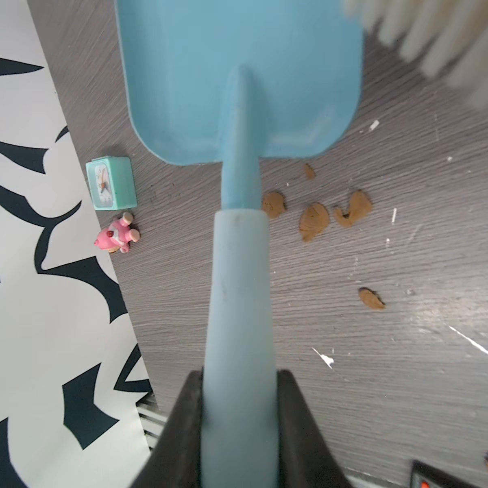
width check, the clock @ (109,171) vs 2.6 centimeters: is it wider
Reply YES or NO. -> YES
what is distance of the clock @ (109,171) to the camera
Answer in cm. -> I'd estimate 32.1 centimeters.
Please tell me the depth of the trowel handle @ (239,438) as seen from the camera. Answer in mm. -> Roughly 64 millimeters from the viewpoint.
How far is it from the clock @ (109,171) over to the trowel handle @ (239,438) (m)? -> About 0.318 meters.
